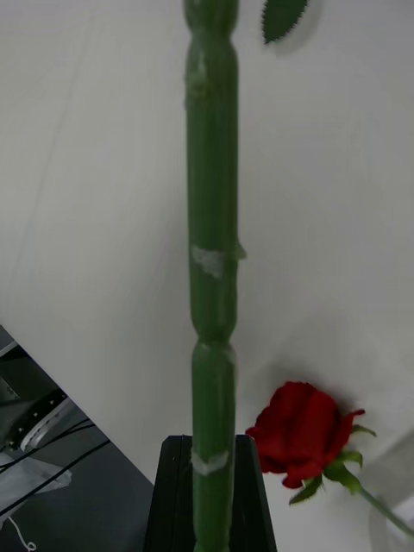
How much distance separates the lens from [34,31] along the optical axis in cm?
33.8

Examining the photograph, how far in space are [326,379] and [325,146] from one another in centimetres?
18.3

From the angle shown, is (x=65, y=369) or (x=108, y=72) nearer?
(x=108, y=72)

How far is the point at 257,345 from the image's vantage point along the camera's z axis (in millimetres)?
301

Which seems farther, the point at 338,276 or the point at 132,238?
the point at 132,238

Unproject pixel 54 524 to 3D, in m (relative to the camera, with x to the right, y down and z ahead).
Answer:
(-0.850, 1.425, 1.927)

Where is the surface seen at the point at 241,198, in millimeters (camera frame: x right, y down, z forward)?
(32, -65, 279)

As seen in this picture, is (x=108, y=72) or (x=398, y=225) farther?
(x=108, y=72)

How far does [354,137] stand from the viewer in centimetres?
23.4

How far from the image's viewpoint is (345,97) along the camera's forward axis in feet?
0.757

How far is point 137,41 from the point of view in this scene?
0.290 m

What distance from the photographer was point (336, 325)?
0.874 feet

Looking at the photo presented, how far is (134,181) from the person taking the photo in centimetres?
32.2

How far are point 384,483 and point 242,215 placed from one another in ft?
0.823

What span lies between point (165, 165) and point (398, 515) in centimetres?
32.7

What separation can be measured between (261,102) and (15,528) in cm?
282.2

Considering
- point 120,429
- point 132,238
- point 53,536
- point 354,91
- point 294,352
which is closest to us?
point 354,91

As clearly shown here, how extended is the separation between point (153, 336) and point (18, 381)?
0.414 metres

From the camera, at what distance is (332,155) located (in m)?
0.242

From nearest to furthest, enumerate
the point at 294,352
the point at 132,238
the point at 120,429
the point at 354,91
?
the point at 354,91
the point at 294,352
the point at 132,238
the point at 120,429

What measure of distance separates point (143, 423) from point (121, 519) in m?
1.659

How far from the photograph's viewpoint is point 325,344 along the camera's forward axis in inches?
10.77

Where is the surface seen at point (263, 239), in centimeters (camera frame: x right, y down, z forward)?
(5.0, -3.1, 27.8)
